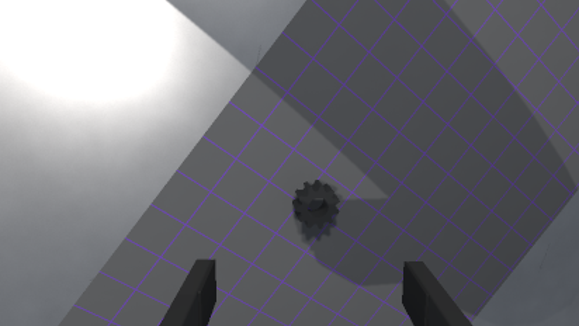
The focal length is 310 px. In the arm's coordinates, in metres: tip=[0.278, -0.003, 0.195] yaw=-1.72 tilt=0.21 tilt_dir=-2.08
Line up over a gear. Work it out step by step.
Gear: at (322, 210)
Going straight down, the gripper lands at: (267, 171)
Gap right in the image ≈ 0.041 m
Gap up in the image ≈ -0.030 m
Image right, in the arm's axes = (cos(yaw), sin(yaw)) = (cos(-1.72), sin(-1.72)) = (-0.149, -0.989)
Image up, in the arm's axes = (-sin(yaw), cos(yaw)) = (0.989, -0.149)
Move = gap right · image right + gap up · image up = 0.041 · (-0.149, -0.989) + (-0.030) · (0.989, -0.149) = (-0.036, -0.036) m
Target = tip + move = (0.278, -0.003) + (-0.036, -0.036) = (0.242, -0.039) m
Distance to move = √((-0.036)² + (-0.036)²) = 0.051 m
Lined up to begin with (within 0.02 m)? 0.051 ≥ 0.02, so no
